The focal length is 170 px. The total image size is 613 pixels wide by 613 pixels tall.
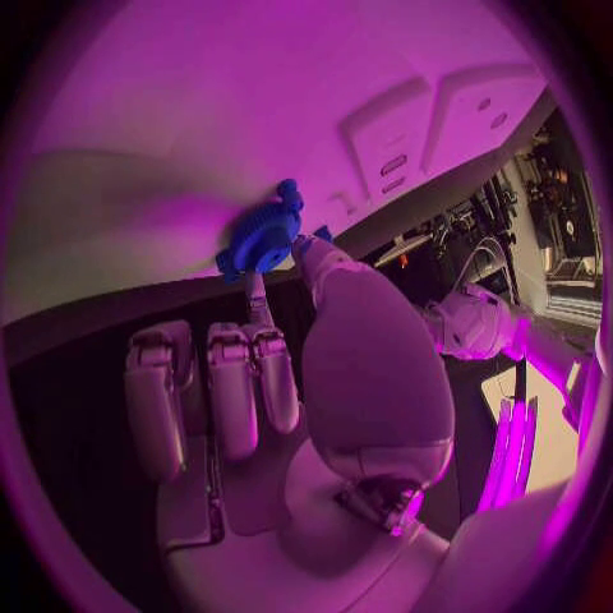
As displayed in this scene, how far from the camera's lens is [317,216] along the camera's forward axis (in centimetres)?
16.3

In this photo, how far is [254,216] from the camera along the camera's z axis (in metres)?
0.106

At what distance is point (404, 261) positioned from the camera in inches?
70.68

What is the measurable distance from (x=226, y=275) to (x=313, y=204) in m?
0.089

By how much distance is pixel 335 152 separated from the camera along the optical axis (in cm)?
8.8

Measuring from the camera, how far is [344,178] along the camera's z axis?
0.117 m

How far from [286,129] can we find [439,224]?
55.37 inches

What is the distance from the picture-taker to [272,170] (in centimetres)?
8.4

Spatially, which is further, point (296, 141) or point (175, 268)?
point (175, 268)

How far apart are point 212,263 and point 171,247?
0.051 m

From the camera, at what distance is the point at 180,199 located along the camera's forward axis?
0.221 ft

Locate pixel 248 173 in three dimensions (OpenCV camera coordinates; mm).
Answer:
(-28, -56, 77)

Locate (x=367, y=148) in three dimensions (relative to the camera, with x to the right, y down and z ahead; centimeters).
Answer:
(4.0, -7.7, 8.3)

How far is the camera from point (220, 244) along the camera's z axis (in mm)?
124

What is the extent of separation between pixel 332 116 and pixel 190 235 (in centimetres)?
10.0

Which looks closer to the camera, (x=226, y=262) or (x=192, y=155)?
(x=192, y=155)

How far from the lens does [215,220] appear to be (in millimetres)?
97

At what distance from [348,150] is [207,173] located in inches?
3.23

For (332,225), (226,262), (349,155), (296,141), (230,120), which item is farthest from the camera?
(332,225)

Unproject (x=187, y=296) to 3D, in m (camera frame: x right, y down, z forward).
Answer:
(-0.154, -0.010, 0.202)

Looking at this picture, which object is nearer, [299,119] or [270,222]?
[299,119]

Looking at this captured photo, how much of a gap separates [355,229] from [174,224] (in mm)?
247

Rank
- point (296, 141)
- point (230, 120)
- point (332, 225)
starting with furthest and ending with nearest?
point (332, 225), point (296, 141), point (230, 120)
